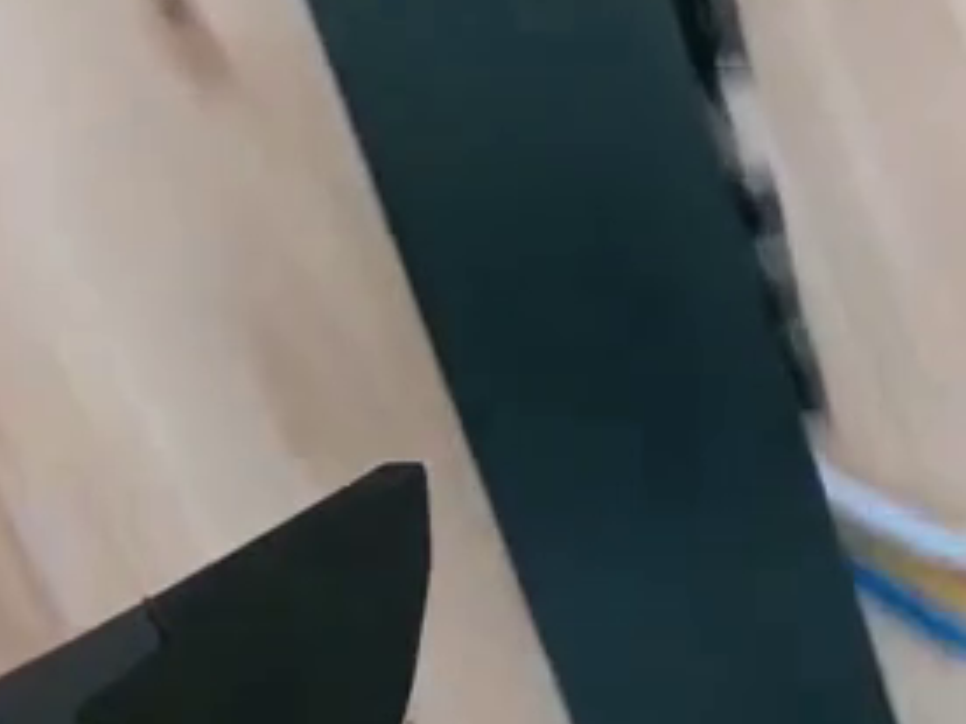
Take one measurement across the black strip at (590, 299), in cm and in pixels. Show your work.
Physical size ~ 6.2 cm
Endpoints: (439, 350), (748, 247)
Apparent size = sqrt((748 - 439)**2 + (350 - 247)**2) = 326 px
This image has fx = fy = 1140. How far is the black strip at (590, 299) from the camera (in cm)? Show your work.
Distance = focal length * physical size / apparent size = 1140 * 6.2 / 326 = 21.7 cm
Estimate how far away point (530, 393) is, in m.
0.219
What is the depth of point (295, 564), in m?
0.082
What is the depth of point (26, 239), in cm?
21.4
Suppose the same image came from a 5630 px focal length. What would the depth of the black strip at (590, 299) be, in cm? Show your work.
Distance = focal length * physical size / apparent size = 5630 * 6.2 / 326 = 107.1 cm
